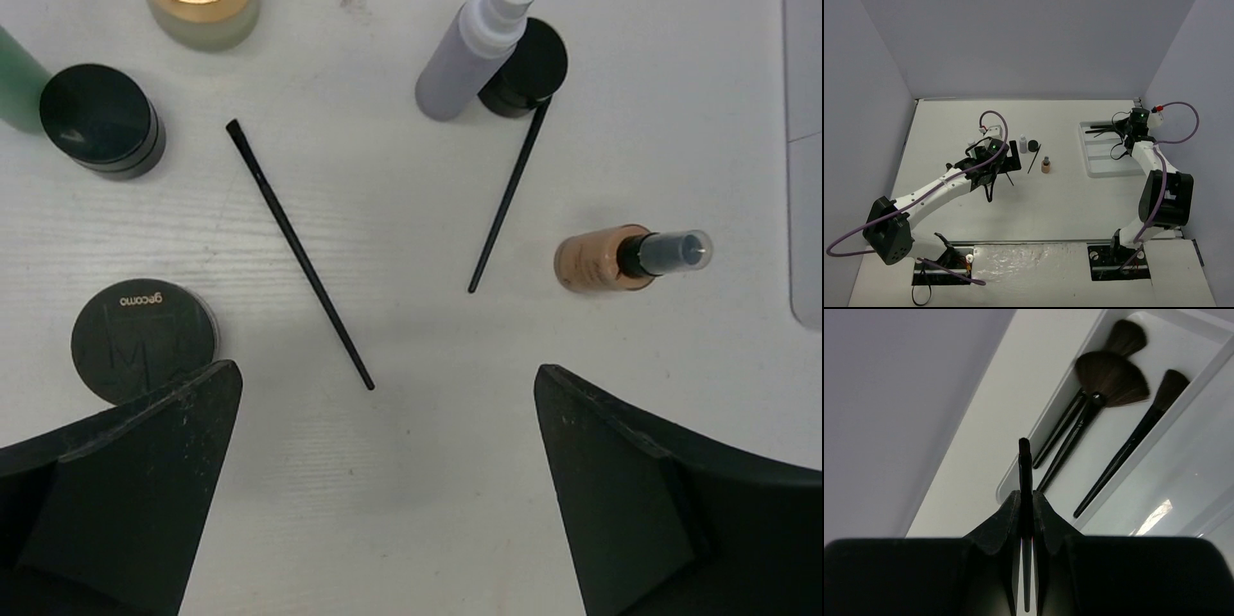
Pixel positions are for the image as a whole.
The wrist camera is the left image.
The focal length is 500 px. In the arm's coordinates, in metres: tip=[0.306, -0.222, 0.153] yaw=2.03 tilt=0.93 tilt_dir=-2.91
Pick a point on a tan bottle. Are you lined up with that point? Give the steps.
Tan bottle: at (602, 260)
Spot straight below the gripper: (326, 349)
Offset right in the image ≈ 0.139 m
Offset up in the image ≈ 0.049 m
Image right, in the arm's axes = (cos(yaw), sin(yaw)) = (cos(2.03), sin(2.03)) = (-0.443, 0.896)
Image up, in the arm's axes = (-sin(yaw), cos(yaw)) = (-0.896, -0.443)
Move = offset right · image right + offset up · image up = 0.139 · (-0.443, 0.896) + 0.049 · (-0.896, -0.443) = (-0.105, 0.103) m
Target = tip + move = (0.306, -0.222) + (-0.105, 0.103) = (0.201, -0.119) m
Length of the move = √((-0.105)² + 0.103²) = 0.147 m
Lined up (within 0.02 m)? 0.147 ≥ 0.02, so no
